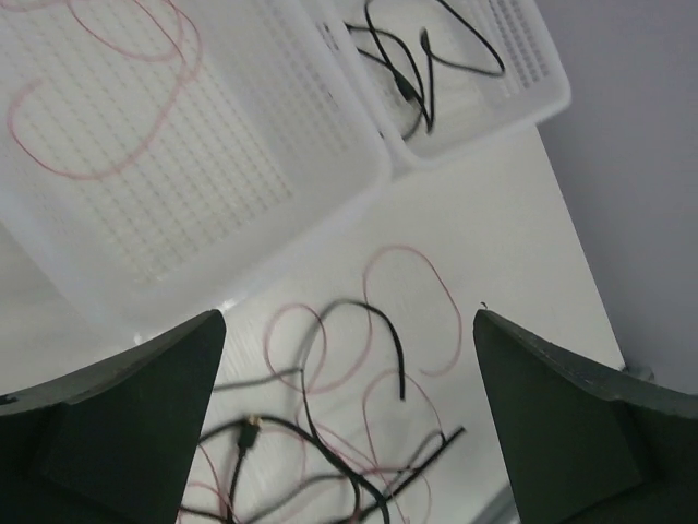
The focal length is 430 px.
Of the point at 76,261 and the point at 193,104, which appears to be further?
the point at 193,104

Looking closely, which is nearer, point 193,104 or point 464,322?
point 193,104

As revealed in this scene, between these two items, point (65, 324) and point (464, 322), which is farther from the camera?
point (464, 322)

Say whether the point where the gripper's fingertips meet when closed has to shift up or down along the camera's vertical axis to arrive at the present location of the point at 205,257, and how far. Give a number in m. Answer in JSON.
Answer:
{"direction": "up", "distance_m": 0.027}

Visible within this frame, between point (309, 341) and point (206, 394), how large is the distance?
0.943 ft

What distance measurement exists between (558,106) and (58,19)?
550 millimetres

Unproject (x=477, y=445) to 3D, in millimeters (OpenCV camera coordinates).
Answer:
(149, 209, 503)

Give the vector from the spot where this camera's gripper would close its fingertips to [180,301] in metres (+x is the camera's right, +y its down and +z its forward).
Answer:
(-0.143, 0.011, 0.211)

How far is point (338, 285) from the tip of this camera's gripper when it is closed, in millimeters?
297

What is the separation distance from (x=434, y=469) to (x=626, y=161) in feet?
1.843

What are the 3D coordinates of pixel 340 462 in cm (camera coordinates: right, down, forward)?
(-1.0, 18.4, 40.7)

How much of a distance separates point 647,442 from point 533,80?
0.639 metres

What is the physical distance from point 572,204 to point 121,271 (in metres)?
0.722

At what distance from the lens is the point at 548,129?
0.752 m

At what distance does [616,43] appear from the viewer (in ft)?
2.089

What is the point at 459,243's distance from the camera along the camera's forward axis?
0.552 metres

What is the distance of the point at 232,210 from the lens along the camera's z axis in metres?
0.395

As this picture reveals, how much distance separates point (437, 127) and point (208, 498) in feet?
1.606

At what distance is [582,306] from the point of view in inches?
26.24

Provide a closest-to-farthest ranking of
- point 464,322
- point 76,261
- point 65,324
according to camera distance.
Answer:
point 76,261, point 65,324, point 464,322

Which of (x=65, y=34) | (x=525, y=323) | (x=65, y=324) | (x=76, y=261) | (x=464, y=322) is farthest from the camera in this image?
(x=525, y=323)

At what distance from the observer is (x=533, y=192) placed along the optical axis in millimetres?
656

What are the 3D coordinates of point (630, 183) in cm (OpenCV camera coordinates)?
(44.7, -13.5, 67.7)

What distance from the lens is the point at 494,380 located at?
12.7 cm

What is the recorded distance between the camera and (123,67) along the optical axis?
1.198 ft

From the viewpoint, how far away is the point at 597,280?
76.2cm

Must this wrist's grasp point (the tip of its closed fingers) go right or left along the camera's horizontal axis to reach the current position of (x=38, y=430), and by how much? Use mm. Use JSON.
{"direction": "left", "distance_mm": 44}
